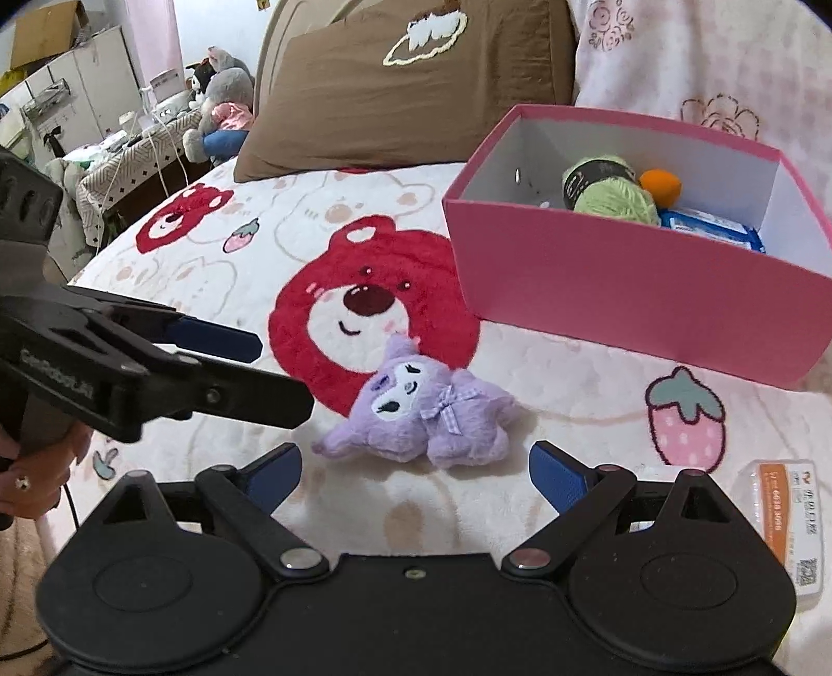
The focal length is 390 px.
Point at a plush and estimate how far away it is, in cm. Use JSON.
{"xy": [421, 416], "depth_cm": 22.0}
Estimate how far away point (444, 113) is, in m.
0.423
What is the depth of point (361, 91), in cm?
47.9
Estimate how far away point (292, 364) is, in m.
0.310
